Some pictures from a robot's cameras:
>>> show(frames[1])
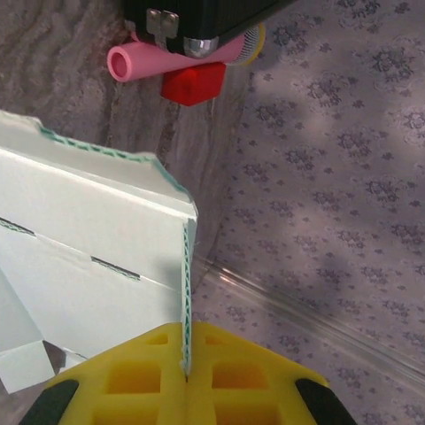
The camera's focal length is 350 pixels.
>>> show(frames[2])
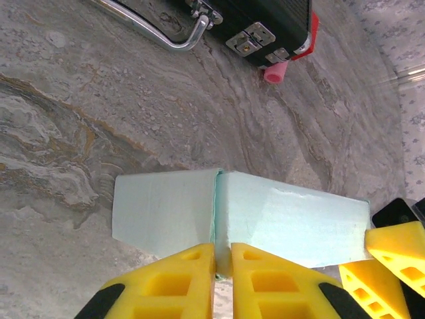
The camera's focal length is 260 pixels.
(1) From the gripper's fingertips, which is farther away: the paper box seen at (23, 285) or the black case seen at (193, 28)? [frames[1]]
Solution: The black case.
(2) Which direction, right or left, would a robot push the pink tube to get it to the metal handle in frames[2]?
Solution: Left.
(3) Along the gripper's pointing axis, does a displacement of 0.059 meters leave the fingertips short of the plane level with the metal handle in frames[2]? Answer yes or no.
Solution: Yes.
